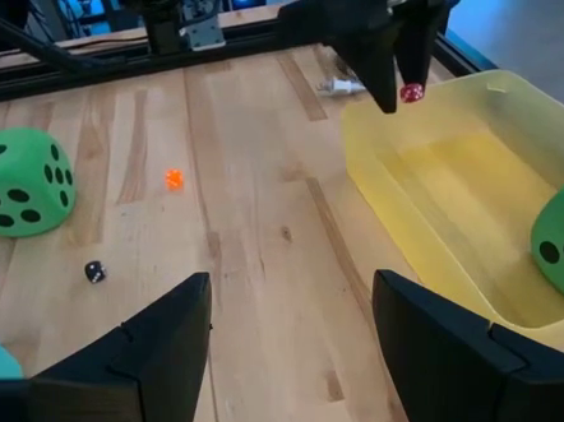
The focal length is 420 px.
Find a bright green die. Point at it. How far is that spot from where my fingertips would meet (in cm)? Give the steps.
Where the fingertips would meet: at (303, 296), depth ≈ 10.9 cm
Bright green die: at (13, 168), depth ≈ 36.0 cm
Ahead = object depth − fingertip depth = 36.0 − 10.9 = 25.1 cm
Right of the fingertips ≈ -22.8 cm
Down from the fingertips ≈ -6.8 cm
Distance = √(ahead² + right² + down²) = √(25.1² + (-22.8)² + (-6.8)²) = 34.6 cm
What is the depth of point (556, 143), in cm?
38.5
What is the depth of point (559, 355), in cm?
6.4
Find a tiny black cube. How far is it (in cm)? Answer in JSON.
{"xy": [95, 270], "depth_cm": 36.0}
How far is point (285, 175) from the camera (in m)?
0.437
